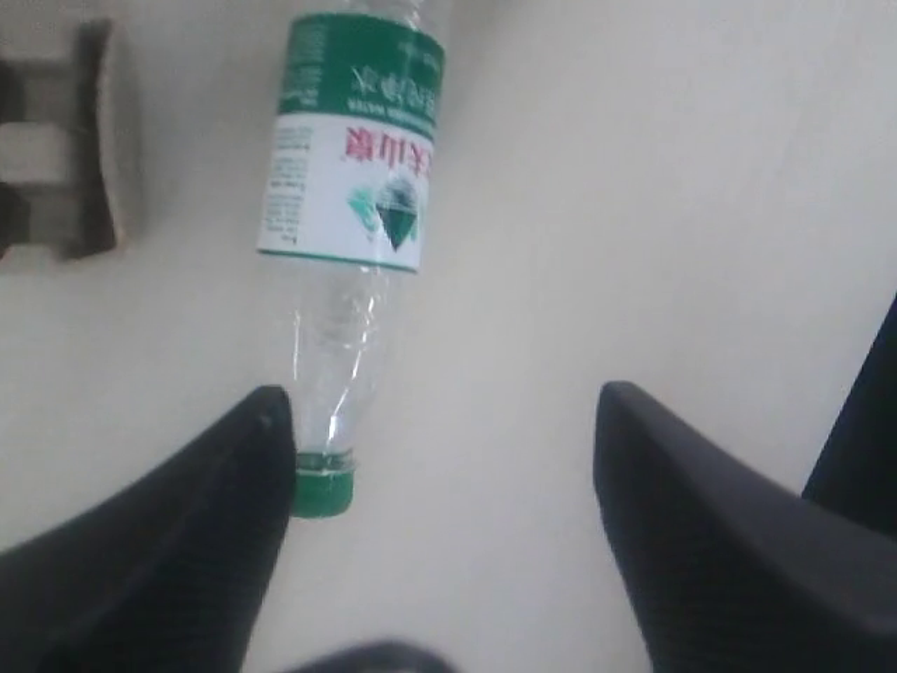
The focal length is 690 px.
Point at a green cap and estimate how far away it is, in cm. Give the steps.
Position in the image: (323, 491)
Opposite edges: (323, 471), (323, 518)
Size in the image = 518 − 471 = 47 px
Real size ≈ 1.8 cm
Depth = focal length × real size ÷ size in the image = 690 × 1.8 ÷ 47 = 26.4 cm
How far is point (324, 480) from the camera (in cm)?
27.6
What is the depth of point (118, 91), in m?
0.271
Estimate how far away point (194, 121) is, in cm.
31.0
